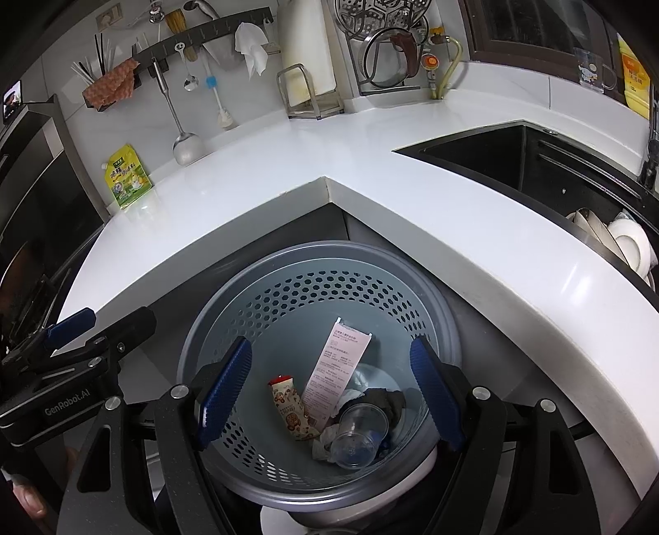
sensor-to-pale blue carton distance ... No pale blue carton in view
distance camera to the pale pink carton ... 0.36 meters
